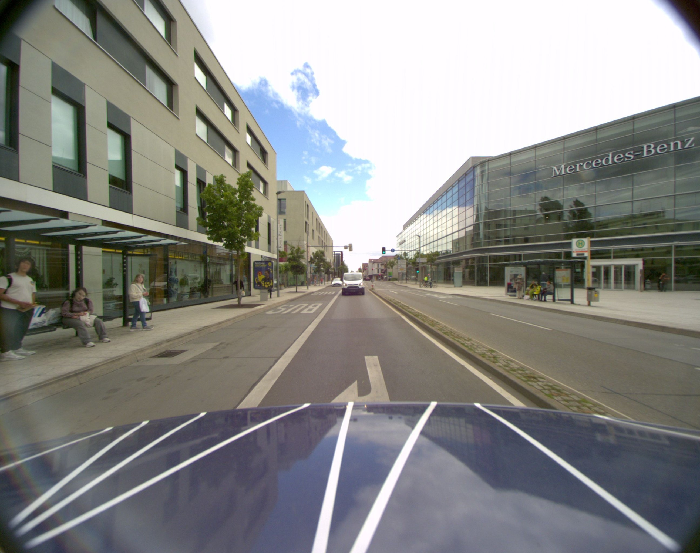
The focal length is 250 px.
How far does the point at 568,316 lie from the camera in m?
9.26

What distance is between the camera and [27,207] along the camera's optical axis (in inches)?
252

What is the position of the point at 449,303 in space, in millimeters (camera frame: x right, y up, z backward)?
(5279, -1280, -13260)

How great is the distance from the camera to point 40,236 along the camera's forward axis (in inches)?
183

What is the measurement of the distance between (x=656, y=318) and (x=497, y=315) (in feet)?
14.8

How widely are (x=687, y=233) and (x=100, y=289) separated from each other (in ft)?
130

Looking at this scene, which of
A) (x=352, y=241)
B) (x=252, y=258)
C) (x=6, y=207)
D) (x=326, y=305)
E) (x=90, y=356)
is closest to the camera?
(x=90, y=356)

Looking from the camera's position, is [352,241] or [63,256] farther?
[352,241]

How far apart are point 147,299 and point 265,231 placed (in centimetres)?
1748

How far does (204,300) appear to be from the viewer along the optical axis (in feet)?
45.4

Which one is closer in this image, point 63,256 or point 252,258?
point 63,256

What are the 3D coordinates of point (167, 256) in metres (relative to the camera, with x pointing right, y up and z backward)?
(-8.47, 1.07, -11.30)

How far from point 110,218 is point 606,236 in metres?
37.2

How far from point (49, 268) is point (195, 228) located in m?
6.46

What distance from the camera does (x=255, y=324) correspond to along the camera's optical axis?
911 centimetres

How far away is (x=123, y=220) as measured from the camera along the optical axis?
900 centimetres

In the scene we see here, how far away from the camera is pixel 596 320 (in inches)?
339

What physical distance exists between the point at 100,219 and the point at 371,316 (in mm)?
9835

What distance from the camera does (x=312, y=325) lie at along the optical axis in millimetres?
8561

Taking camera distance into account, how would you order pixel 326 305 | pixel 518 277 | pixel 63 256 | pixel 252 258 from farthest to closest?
pixel 252 258 > pixel 518 277 > pixel 326 305 > pixel 63 256

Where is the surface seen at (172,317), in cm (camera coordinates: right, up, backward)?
(-714, -152, -985)

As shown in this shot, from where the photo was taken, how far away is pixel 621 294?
56.3 feet

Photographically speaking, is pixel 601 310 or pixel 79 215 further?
pixel 601 310
